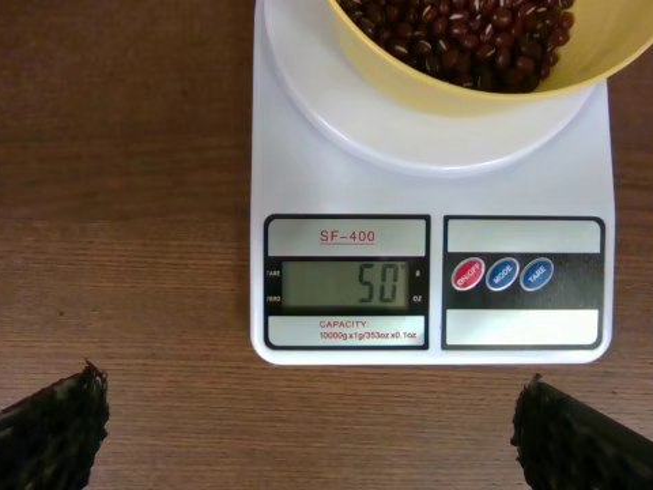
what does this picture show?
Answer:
a yellow bowl of dark red beans sits on a white digital kitchen scale on a brown wood-grain surface, with two dark gripper tips at the bottom corners.
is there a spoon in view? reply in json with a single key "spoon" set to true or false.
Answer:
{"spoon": false}
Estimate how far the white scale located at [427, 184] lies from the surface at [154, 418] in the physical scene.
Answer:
15.6 cm
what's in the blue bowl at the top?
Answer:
the bowl is actually yellow, and it has dark red beans in it.
